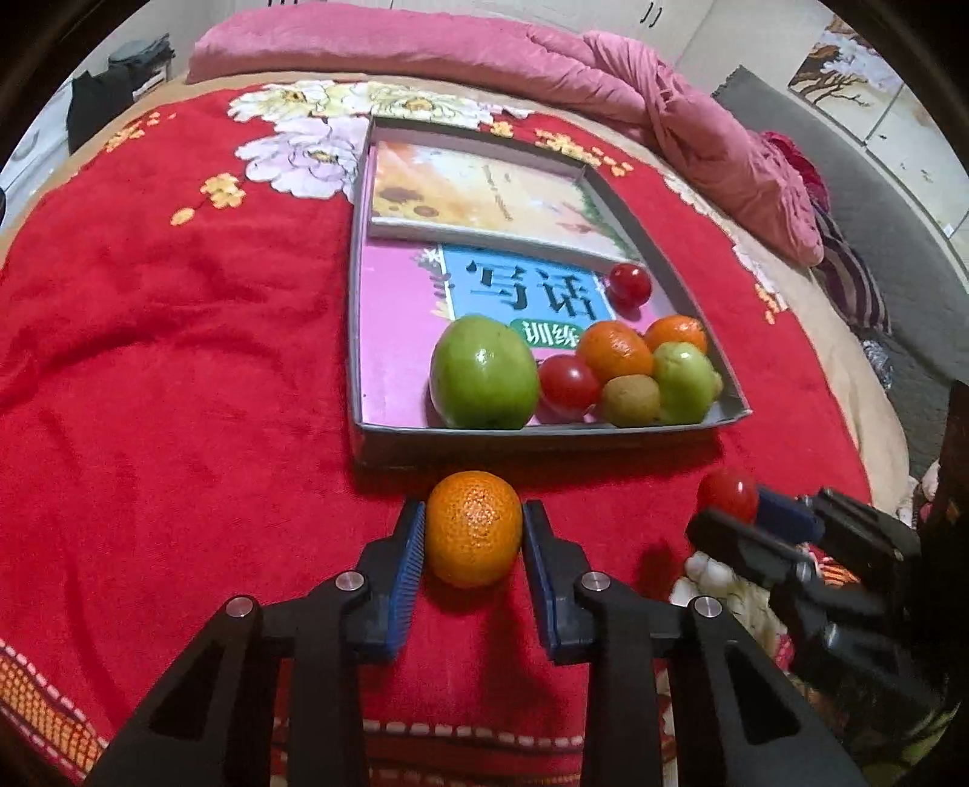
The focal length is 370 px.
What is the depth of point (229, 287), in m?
0.16
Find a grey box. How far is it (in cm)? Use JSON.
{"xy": [545, 433], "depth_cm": 13.6}
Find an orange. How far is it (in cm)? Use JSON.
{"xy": [474, 528], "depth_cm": 10.6}
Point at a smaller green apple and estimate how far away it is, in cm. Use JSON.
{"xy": [684, 382], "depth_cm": 16.9}
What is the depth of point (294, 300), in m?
0.17
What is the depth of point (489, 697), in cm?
11.4
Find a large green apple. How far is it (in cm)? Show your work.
Pixel: (482, 374)
Endpoints: (430, 371), (538, 373)
Span in the image = sqrt((538 - 430)^2 + (373 - 371)^2) = 108 px
Real span: about 4.1 cm
Distance = focal length * real span / span in the image = 370 * 4.1 / 108 = 14.0 cm
